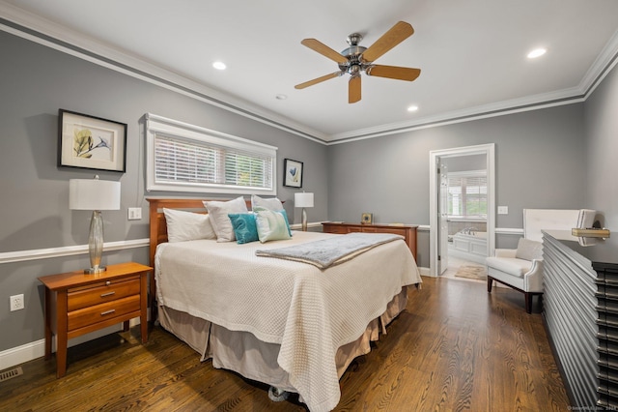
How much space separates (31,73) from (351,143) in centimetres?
446

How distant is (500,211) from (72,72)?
5.22m

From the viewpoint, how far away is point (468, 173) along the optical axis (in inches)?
266

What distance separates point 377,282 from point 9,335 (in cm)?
277

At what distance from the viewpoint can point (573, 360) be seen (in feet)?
4.87

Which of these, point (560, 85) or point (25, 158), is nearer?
point (25, 158)

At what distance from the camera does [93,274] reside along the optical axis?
2057mm

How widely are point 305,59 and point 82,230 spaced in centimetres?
260

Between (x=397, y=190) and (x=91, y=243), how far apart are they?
4.31 metres

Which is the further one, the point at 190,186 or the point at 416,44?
the point at 190,186

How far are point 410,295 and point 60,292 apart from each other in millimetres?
3554

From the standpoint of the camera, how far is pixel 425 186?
14.5 feet

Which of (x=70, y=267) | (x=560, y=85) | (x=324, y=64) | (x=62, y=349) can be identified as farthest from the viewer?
(x=560, y=85)

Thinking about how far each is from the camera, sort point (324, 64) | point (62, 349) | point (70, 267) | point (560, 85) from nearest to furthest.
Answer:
point (62, 349) → point (70, 267) → point (324, 64) → point (560, 85)

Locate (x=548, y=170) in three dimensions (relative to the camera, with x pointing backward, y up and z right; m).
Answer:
(-3.53, 0.48, 3.25)

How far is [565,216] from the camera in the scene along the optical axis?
10.9ft

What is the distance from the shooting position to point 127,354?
6.84 feet

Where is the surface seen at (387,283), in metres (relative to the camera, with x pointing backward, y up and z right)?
(-2.27, -0.68, 0.69)

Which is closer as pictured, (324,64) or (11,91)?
(11,91)

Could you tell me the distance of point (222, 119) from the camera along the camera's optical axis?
3479 mm

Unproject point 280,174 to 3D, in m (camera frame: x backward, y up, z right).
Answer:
(-4.42, 0.53, -0.48)

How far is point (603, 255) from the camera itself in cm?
119

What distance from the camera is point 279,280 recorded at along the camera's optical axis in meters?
1.52
